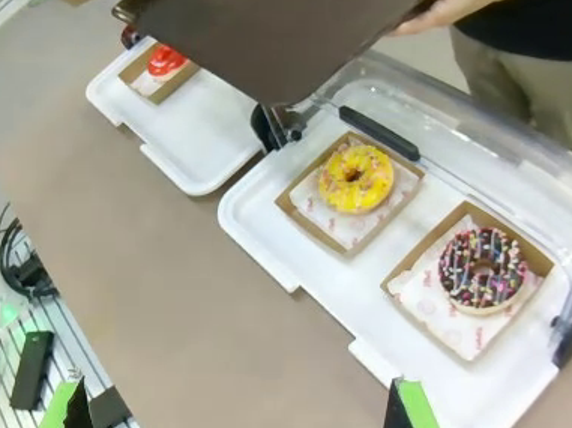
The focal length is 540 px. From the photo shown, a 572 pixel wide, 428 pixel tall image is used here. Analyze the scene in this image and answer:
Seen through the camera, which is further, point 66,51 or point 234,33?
point 66,51

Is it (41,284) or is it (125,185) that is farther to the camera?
(41,284)

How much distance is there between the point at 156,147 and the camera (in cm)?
85.0

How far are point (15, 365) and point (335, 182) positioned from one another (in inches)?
26.97

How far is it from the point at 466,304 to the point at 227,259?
31.1 centimetres

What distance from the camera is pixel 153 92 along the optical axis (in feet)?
3.006

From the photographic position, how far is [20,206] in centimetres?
91.6

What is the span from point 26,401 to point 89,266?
296 mm

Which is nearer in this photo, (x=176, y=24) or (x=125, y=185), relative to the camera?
(x=176, y=24)

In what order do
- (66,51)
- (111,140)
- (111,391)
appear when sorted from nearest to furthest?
1. (111,391)
2. (111,140)
3. (66,51)

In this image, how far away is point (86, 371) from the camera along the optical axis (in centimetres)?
84.6

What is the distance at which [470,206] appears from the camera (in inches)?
23.33

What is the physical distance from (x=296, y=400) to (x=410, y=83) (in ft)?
1.469

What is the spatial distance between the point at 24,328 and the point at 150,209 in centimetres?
40.0

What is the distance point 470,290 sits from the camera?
532mm

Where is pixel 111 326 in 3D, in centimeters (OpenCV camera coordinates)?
(-23.4, 15.2, 69.8)

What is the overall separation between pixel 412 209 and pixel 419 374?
0.204 m

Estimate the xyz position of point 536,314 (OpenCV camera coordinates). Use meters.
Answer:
(0.255, 0.097, 0.505)

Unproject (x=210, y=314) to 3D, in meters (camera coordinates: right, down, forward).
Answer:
(-0.092, 0.124, 0.660)

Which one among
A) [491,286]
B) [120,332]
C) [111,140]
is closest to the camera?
[491,286]

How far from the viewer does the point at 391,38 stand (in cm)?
213.7

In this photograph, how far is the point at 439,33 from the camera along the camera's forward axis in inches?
81.28

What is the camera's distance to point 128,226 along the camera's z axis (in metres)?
0.792
